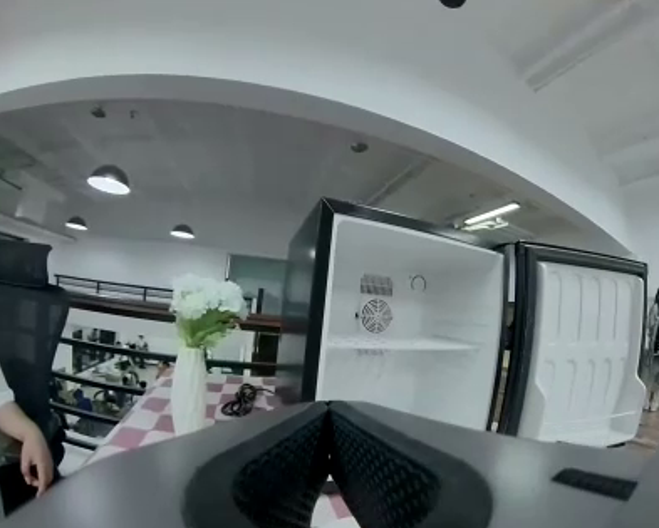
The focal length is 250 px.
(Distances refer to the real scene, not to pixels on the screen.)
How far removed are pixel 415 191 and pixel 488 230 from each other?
77.66 inches

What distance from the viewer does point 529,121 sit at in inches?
74.13

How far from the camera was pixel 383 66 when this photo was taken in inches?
57.06

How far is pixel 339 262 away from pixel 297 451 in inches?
20.07

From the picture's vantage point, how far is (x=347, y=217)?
0.375 m

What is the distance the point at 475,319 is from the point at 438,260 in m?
0.155

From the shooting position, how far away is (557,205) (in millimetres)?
1954

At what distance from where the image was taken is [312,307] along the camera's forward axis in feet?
1.131

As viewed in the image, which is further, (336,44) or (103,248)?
(103,248)

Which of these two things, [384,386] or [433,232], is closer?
[433,232]

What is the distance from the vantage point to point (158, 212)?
15.697 ft

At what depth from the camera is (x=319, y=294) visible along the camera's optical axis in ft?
1.145

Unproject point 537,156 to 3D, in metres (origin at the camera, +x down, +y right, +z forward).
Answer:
(-0.998, 1.873, 1.832)

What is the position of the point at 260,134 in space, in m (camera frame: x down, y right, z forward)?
(-1.597, -0.839, 2.891)

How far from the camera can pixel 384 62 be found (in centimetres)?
146.1

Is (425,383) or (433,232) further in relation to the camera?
(425,383)

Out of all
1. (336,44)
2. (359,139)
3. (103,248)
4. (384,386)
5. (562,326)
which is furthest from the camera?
(103,248)

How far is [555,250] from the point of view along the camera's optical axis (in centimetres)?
41.4

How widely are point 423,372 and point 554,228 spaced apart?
5289mm

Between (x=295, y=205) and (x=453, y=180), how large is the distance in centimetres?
278.8

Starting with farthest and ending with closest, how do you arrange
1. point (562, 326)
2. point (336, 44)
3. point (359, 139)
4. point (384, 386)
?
point (359, 139) → point (336, 44) → point (384, 386) → point (562, 326)

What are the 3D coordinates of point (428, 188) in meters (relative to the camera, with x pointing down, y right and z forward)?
(-1.240, 1.601, 3.894)

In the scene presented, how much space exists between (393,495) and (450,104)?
212.5cm
